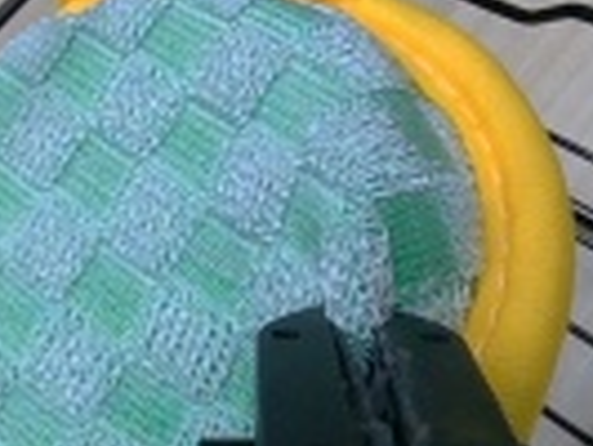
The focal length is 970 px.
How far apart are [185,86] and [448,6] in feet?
0.587

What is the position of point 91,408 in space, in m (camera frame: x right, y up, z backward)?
(-0.027, -0.024, -0.123)

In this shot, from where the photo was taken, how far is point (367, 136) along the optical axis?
0.385 ft

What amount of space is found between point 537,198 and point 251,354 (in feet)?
0.150

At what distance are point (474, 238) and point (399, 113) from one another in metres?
0.018

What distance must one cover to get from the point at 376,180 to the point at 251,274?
0.062 feet

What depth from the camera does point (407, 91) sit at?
126mm

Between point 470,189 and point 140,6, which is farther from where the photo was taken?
point 140,6

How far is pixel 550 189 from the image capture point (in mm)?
133

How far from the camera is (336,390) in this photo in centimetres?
9.0

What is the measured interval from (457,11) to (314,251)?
0.200 meters

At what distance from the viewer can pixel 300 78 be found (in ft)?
0.416

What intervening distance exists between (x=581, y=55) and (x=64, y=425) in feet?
0.645

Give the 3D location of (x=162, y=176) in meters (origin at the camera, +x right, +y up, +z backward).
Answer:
(-0.018, 0.006, -0.134)

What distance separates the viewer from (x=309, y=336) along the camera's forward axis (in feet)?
0.333

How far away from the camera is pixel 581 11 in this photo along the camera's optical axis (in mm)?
209

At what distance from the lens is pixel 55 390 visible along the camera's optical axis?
127 millimetres

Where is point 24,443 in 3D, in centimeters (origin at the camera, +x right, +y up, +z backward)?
(-3.7, -3.0, -12.7)

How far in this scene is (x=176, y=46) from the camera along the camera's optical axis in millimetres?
143
